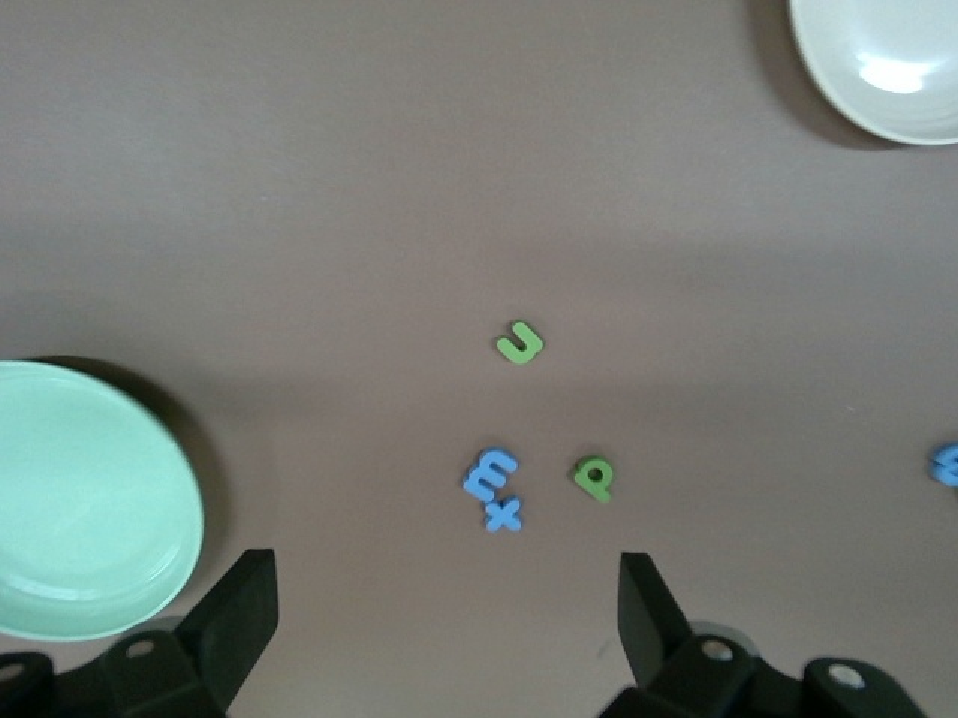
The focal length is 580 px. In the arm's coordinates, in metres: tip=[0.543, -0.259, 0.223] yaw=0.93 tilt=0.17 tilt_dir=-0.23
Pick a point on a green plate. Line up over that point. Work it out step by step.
Green plate: at (101, 507)
Where the gripper would land: (444, 377)
Offset right in the picture ≈ -0.236 m
Offset up in the picture ≈ -0.082 m
Picture right, in the arm's axes = (cos(yaw), sin(yaw)) = (cos(0.93), sin(0.93)) = (0.598, 0.802)
Picture up, in the arm's axes = (-sin(yaw), cos(yaw)) = (-0.802, 0.598)
Move = offset right × picture right + offset up × picture up = -0.236 × (0.598, 0.802) + (-0.082) × (-0.802, 0.598) = (-0.075, -0.238) m
Goal = tip + move = (0.543, -0.259) + (-0.075, -0.238) = (0.468, -0.497) m
Length of the move = √((-0.075)² + (-0.238)²) = 0.250 m
Lined up already (within 0.02 m)? 0.250 ≥ 0.02, so no
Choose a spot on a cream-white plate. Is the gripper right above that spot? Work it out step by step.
Cream-white plate: at (879, 56)
Where the gripper would land: (444, 377)
Offset right in the picture ≈ 0.258 m
Offset up in the picture ≈ 0.189 m
Picture right, in the arm's axes = (cos(yaw), sin(yaw)) = (cos(0.93), sin(0.93)) = (0.598, 0.802)
Picture up, in the arm's axes = (-sin(yaw), cos(yaw)) = (-0.802, 0.598)
Move = offset right × picture right + offset up × picture up = 0.258 × (0.598, 0.802) + 0.189 × (-0.802, 0.598) = (0.003, 0.320) m
Goal = tip + move = (0.543, -0.259) + (0.003, 0.320) = (0.546, 0.061) m
Length of the move = √(0.003² + 0.320²) = 0.320 m
Lined up (within 0.02 m)? 0.320 ≥ 0.02, so no
